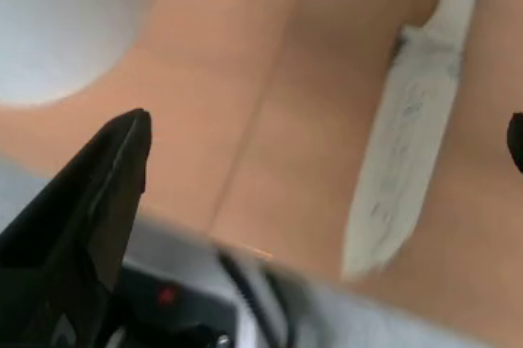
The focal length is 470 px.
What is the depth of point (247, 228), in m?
0.295
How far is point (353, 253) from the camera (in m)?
0.281
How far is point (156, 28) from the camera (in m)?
0.332
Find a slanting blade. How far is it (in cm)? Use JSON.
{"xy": [419, 96], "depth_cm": 29.5}
